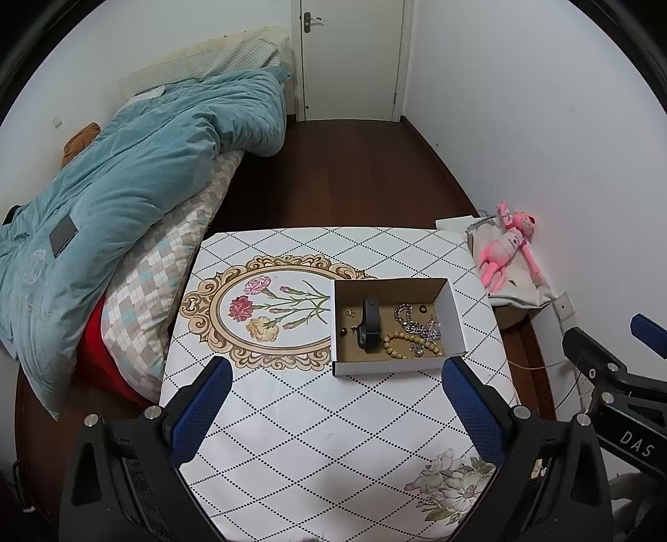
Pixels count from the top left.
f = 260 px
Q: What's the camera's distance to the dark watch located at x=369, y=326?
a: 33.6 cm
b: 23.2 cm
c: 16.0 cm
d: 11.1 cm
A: a
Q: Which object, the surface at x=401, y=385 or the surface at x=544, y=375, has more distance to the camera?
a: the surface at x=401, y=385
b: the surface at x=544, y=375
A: b
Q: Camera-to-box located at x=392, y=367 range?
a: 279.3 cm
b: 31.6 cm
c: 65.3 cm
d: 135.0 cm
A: b
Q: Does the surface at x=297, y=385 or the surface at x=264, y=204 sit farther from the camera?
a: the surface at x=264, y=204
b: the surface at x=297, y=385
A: a
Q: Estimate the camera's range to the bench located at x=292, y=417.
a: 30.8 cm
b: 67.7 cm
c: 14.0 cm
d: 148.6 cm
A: a
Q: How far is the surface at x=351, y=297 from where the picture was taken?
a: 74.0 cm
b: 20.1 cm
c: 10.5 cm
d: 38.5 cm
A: d
